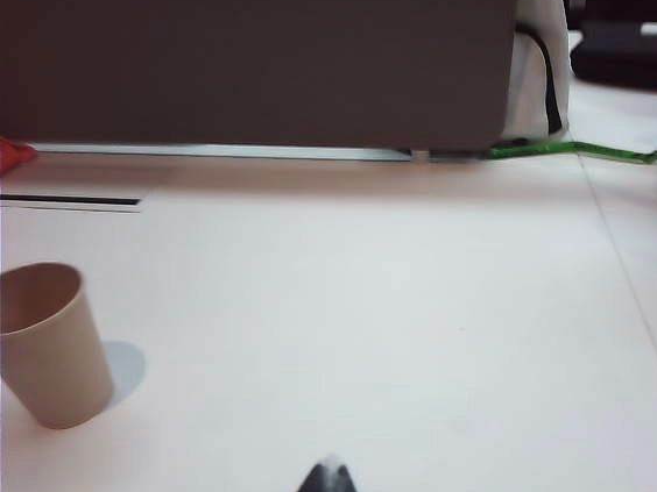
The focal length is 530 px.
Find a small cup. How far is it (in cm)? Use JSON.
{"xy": [53, 361], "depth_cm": 32.7}
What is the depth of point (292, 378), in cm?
39.2
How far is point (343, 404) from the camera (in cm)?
37.1
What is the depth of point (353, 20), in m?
0.585
